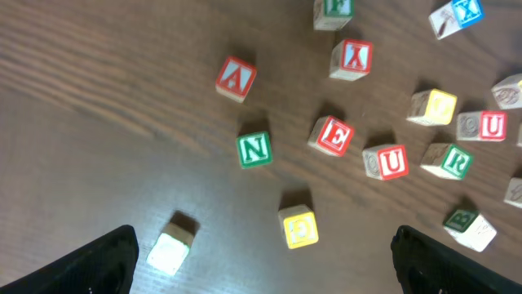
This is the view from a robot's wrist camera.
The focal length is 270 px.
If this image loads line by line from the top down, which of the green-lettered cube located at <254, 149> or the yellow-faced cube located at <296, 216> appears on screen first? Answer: The green-lettered cube.
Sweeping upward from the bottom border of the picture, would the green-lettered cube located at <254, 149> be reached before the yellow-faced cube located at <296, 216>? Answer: No.
